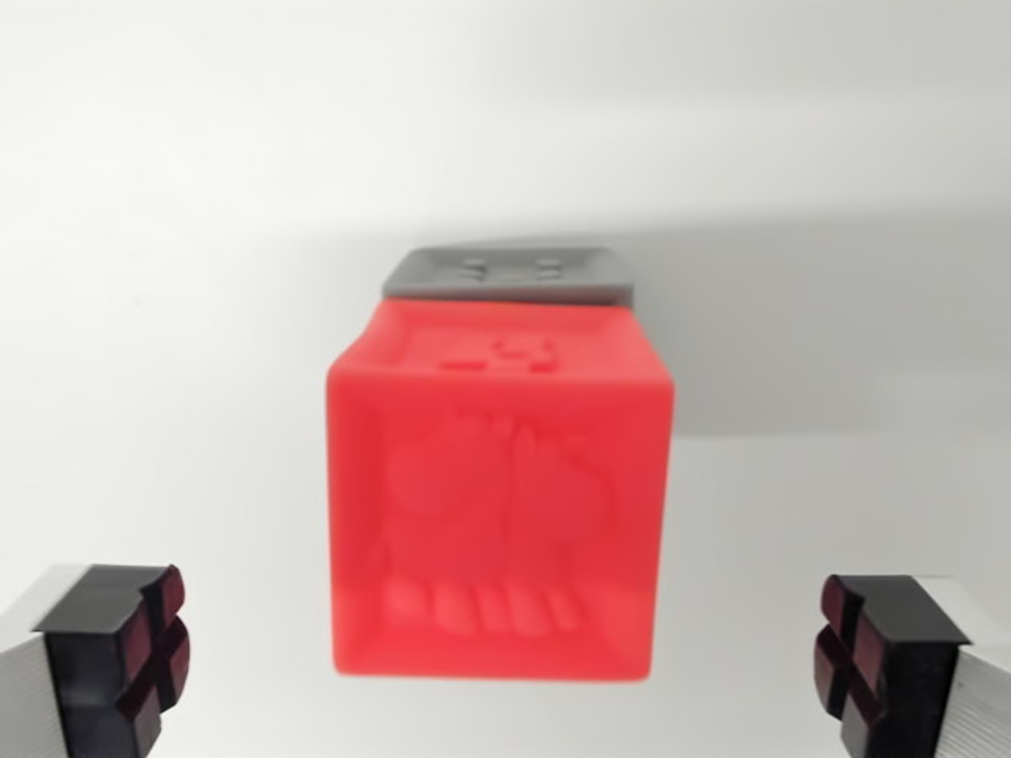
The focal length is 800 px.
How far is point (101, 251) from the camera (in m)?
0.218
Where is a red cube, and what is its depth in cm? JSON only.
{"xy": [499, 430], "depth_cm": 12.3}
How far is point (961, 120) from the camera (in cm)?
20.7
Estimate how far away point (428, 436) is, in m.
0.122
